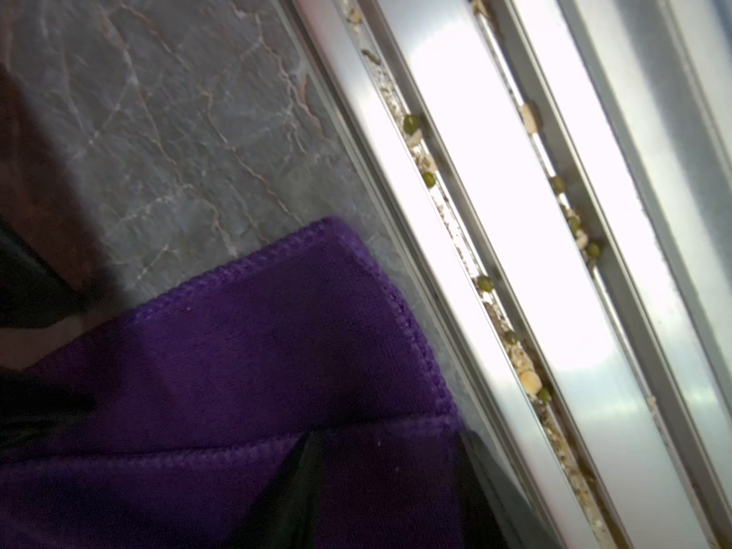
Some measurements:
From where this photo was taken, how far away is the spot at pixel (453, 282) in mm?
91 mm

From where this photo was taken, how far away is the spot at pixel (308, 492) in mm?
83 mm

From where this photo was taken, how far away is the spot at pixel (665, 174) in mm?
75 mm

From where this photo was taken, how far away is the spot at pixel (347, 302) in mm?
93 mm

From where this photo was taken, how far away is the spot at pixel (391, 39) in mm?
84 mm

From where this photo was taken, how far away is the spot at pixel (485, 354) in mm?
92 mm

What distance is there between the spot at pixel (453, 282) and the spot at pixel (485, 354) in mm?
23 mm

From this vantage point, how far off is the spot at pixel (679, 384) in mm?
82 mm

